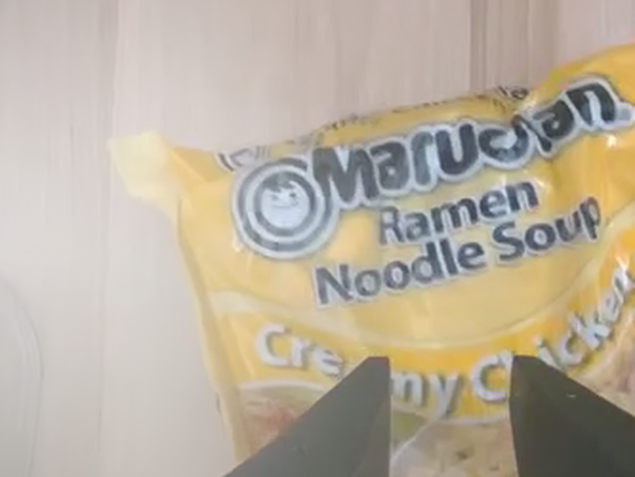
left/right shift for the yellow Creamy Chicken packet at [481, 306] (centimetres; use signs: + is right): 1
